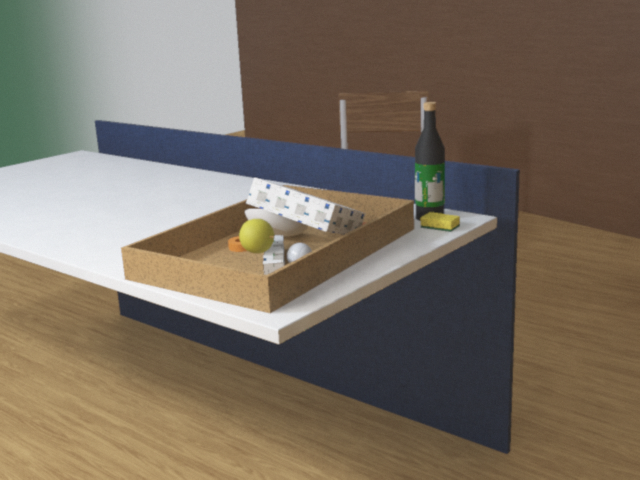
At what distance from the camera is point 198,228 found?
75.09 inches

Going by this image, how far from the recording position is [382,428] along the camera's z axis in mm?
2521

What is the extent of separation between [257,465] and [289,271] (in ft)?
3.309

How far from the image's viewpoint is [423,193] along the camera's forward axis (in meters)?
2.033

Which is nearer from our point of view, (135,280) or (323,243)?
(135,280)

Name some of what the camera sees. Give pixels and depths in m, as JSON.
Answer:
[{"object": "box", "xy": [304, 207], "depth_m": 1.728}]

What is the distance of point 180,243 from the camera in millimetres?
1862

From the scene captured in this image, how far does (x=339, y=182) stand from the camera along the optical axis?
2.488m

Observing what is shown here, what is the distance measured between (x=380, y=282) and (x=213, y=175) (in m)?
1.132

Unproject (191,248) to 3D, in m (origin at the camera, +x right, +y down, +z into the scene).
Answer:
(-0.306, 0.020, 1.896)

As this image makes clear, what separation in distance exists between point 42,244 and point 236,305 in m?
0.709

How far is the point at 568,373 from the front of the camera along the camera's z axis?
2.809 meters

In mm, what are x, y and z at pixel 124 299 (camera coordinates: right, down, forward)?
(-847, 258, 3445)

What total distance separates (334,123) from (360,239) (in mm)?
4252

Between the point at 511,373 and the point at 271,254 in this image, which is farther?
the point at 511,373

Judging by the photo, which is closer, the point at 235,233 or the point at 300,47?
the point at 235,233

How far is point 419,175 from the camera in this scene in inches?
79.78

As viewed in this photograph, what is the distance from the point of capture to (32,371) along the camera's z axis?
301.4 cm
